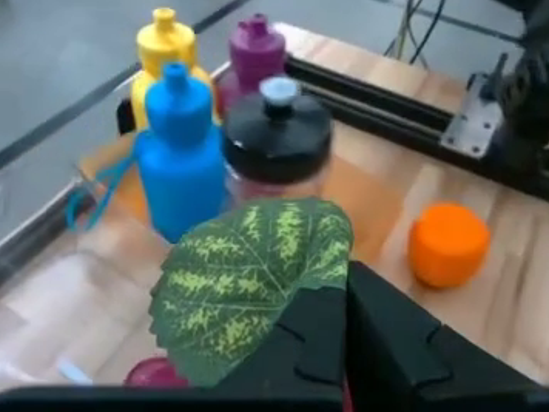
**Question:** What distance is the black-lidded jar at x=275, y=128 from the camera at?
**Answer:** 283 millimetres

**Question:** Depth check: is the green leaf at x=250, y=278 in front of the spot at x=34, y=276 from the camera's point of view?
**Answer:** yes

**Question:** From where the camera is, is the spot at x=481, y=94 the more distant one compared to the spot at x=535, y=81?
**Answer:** yes

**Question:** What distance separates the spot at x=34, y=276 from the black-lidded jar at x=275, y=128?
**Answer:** 295 millimetres

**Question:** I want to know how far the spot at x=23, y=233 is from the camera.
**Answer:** 458 millimetres

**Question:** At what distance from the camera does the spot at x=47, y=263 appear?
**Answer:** 466 millimetres

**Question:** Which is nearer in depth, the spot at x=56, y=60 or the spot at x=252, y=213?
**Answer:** the spot at x=252, y=213

